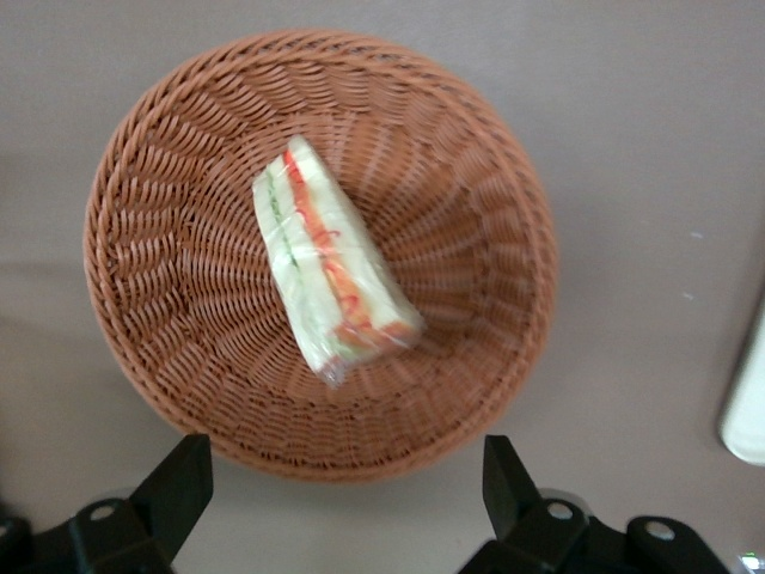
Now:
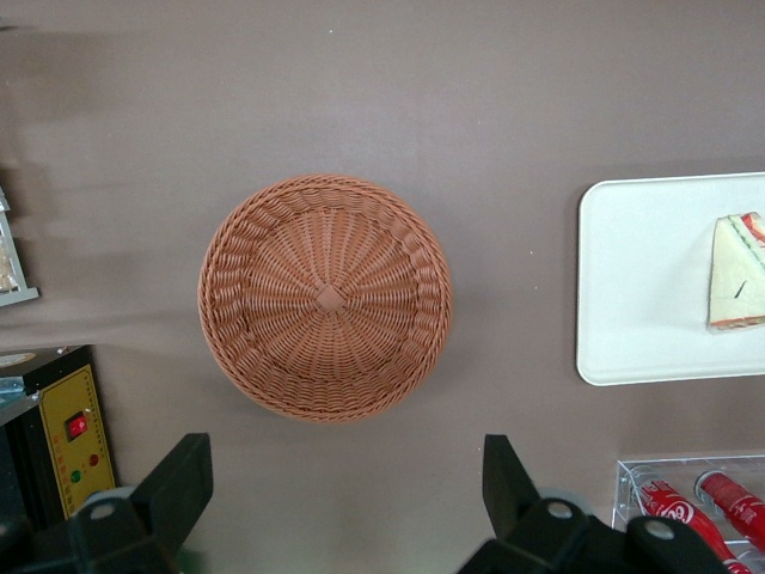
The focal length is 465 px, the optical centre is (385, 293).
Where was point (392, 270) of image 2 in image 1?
[446, 240]
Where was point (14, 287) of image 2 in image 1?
out of view
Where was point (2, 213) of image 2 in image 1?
out of view
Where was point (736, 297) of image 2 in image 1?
out of view
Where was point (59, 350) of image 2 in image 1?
out of view
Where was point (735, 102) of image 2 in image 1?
out of view
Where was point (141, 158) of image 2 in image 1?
out of view
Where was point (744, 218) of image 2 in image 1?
out of view
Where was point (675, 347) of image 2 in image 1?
out of view
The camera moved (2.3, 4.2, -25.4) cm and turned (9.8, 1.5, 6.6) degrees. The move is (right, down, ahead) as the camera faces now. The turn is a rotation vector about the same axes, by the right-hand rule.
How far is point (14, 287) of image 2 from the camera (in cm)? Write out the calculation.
Same point in image 1: out of view, so can't triangulate
Depth ~ 55.6 cm
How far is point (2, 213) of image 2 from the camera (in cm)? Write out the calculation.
Same point in image 1: out of view, so can't triangulate
Depth ~ 54.5 cm
